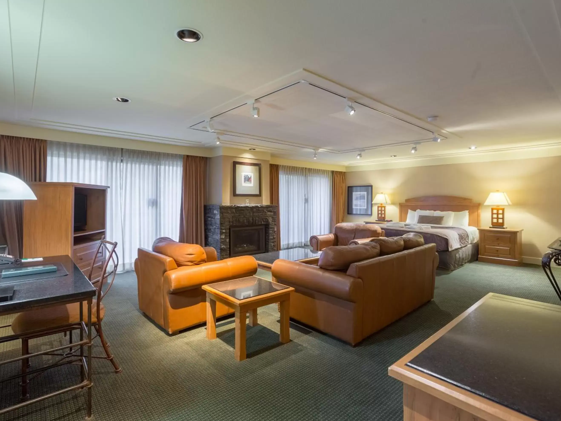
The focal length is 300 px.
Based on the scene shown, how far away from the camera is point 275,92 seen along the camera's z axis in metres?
3.09

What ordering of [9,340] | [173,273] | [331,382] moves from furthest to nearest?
[173,273], [331,382], [9,340]

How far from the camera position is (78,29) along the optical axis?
1.99 m

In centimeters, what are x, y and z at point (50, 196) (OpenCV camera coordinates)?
(-305, -18, 399)

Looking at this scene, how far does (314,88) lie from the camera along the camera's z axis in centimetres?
297

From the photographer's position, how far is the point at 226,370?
91.6 inches

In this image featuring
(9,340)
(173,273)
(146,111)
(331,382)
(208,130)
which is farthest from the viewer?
(208,130)

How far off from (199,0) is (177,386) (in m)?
2.48

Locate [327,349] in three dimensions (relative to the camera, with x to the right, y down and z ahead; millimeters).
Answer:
(413, 1218, 2664)

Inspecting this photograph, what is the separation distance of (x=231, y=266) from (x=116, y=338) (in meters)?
1.26

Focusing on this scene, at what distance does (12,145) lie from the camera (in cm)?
437

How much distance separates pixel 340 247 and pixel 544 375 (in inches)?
79.4

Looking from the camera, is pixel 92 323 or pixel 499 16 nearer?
pixel 499 16

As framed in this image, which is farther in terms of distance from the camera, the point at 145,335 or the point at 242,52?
the point at 145,335

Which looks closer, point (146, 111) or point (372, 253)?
point (372, 253)

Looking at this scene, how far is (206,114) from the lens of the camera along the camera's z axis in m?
3.96

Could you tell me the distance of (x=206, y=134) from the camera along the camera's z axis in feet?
17.0

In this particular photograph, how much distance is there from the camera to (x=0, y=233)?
4159 mm

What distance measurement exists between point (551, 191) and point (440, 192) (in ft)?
6.70

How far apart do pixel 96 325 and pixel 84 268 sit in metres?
2.24

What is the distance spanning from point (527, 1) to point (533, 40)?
0.53 m

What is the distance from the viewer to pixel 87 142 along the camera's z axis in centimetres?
500

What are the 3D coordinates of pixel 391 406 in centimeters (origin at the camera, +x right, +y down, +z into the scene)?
(71, 125, 194)
